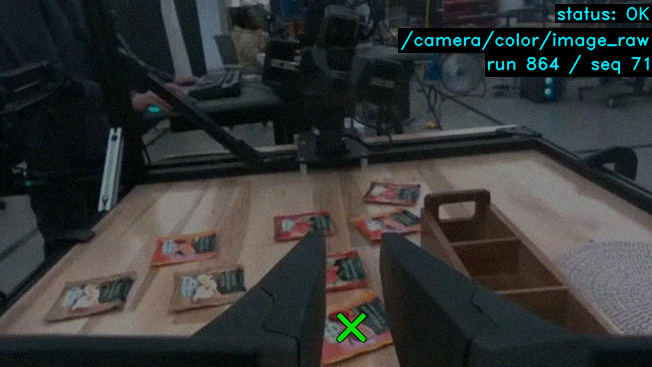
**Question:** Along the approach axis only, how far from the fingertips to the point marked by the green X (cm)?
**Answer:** 20.1cm

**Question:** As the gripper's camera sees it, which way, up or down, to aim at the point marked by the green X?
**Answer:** Down

